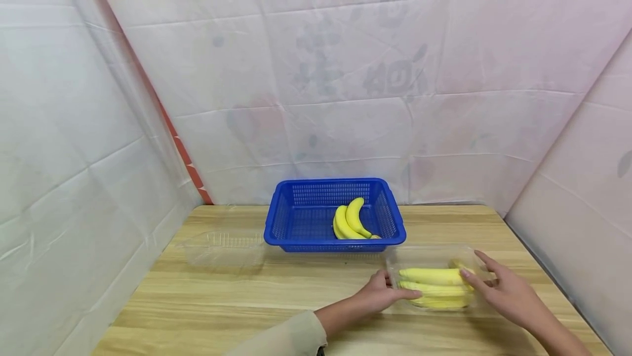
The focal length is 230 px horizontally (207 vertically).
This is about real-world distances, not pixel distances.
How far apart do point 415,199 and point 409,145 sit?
22.7cm

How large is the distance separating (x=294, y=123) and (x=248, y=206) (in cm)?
37.4

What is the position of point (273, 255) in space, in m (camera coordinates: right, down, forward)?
(-0.101, 0.234, 0.627)

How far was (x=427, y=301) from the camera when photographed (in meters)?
0.458

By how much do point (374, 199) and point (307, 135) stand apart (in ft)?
1.032

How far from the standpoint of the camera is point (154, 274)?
0.607 metres

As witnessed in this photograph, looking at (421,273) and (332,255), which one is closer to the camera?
(421,273)

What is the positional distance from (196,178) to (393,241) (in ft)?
2.076

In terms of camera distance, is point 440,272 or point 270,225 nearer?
point 440,272

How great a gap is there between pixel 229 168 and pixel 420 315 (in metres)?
0.647

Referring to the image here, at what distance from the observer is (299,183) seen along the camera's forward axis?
75.2 centimetres

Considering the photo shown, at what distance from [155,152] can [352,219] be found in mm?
576

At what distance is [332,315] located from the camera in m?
0.394

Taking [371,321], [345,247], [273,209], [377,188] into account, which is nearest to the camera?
[371,321]

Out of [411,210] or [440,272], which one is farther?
[411,210]

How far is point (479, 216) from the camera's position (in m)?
0.682

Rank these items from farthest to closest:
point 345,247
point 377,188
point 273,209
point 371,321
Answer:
point 377,188, point 273,209, point 345,247, point 371,321

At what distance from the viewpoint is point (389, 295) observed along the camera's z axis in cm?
42.3

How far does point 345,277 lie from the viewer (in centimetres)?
58.0

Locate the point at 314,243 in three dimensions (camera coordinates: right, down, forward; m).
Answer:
(0.010, 0.180, 0.566)

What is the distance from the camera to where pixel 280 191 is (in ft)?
2.371

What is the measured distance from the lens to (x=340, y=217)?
0.661 meters

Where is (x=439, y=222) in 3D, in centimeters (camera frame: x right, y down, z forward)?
(37.9, 14.3, 67.4)
